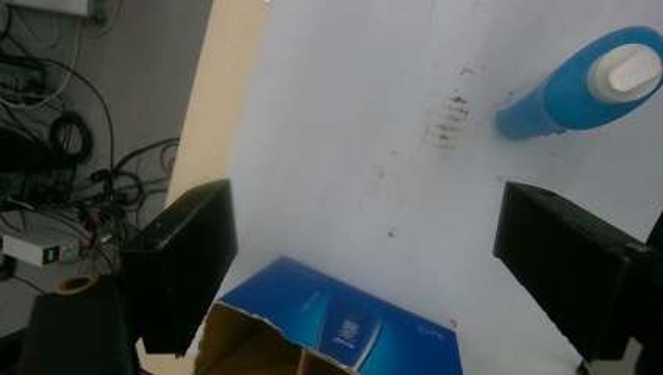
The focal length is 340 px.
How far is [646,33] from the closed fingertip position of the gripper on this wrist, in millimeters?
238

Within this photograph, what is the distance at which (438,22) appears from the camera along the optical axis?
38.8 cm

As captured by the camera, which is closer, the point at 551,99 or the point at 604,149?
the point at 551,99

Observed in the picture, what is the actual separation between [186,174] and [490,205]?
42.4cm

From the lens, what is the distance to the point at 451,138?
39.9 centimetres

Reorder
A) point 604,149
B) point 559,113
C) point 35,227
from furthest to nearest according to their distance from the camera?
point 35,227 → point 604,149 → point 559,113

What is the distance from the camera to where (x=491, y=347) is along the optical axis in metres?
0.413

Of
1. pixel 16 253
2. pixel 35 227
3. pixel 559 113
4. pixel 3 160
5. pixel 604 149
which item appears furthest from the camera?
pixel 35 227

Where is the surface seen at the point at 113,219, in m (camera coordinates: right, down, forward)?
(-0.857, 0.124, 1.322)

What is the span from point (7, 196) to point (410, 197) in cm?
155.6

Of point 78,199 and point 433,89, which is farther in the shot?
point 78,199

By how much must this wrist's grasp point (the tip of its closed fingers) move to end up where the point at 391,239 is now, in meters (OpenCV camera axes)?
(0.066, 0.058, 0.315)

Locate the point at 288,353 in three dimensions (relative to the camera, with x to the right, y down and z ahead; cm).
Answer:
(-5.4, 20.8, 42.4)

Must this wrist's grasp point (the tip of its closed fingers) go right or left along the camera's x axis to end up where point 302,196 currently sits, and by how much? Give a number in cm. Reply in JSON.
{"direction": "left", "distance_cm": 4.8}

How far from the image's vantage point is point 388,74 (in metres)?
0.408

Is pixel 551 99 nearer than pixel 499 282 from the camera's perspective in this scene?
Yes

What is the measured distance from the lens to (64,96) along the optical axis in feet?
4.391

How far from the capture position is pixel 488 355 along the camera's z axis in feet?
1.363

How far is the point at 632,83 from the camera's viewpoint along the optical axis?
0.191 meters

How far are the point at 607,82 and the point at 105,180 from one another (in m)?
1.541

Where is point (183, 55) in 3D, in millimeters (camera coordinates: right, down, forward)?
(-524, -469, 1195)

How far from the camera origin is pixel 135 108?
4.155 feet

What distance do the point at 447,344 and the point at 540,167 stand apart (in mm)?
226

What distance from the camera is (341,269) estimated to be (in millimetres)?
449

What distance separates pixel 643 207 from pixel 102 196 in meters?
1.582

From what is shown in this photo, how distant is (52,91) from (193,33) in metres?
0.677

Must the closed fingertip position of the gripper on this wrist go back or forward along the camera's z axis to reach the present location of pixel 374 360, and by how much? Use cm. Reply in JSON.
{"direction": "forward", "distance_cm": 19.9}
